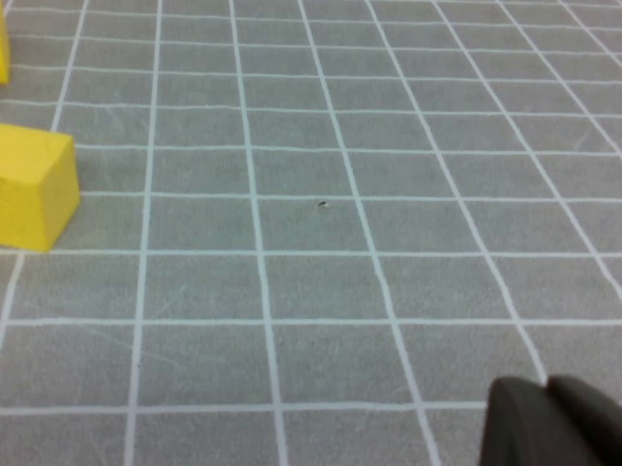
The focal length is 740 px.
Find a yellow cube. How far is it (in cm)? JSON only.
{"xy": [13, 179], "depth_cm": 28.1}
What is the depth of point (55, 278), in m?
0.291
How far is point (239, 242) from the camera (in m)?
0.315
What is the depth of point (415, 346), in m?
0.276
